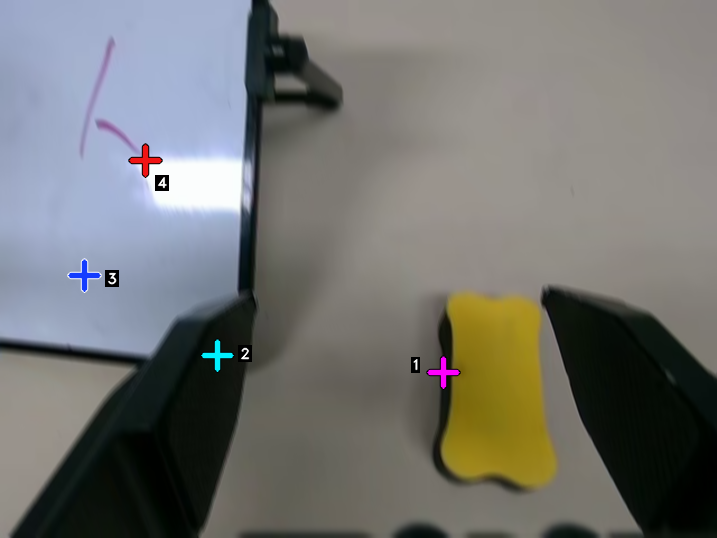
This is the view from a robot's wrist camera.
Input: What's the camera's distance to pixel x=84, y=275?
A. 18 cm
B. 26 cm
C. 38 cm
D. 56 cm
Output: A. 18 cm
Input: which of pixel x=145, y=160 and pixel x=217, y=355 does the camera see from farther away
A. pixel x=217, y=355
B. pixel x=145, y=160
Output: B. pixel x=145, y=160
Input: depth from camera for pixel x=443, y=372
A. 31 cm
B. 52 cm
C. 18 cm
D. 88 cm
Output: C. 18 cm
